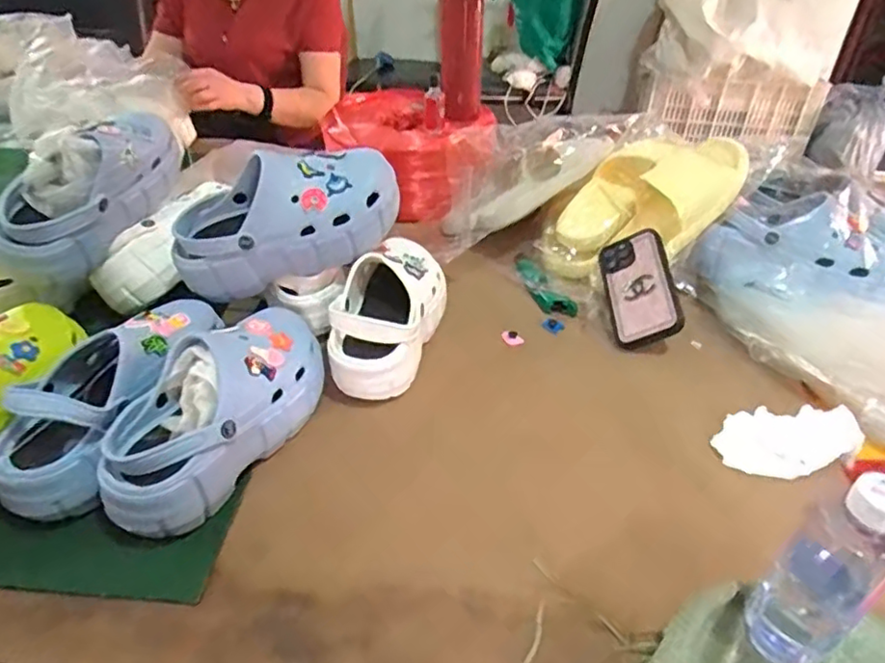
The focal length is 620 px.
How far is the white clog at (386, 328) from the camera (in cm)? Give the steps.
Edges: (417, 243), (347, 396)
Real span across the line of sight ≈ 19.6 cm
Apparent span = √((417 − 347)² + (396 − 243)²) = 168 px
Depth = focal length × real span / apparent span = 620 × 19.6 / 168 = 72.3 cm
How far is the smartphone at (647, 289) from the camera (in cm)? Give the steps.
Edges: (623, 238), (653, 343)
Real span across the line of sight ≈ 13.7 cm
Apparent span = √((653 − 623)² + (343 − 238)²) = 109 px
Depth = focal length × real span / apparent span = 620 × 13.7 / 109 = 77.9 cm
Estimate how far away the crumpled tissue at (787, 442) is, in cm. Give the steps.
Edges: (710, 446), (864, 439)
Real span across the line of sight ≈ 15.5 cm
Apparent span = √((864 − 710)² + (446 − 439)²) = 154 px
Depth = focal length × real span / apparent span = 620 × 15.5 / 154 = 62.4 cm
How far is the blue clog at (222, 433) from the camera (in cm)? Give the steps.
Edges: (106, 516), (304, 321)
Real span across the line of sight ≈ 26.7 cm
Apparent span = √((304 − 106)² + (516 − 321)²) = 278 px
Depth = focal length × real span / apparent span = 620 × 26.7 / 278 = 59.5 cm
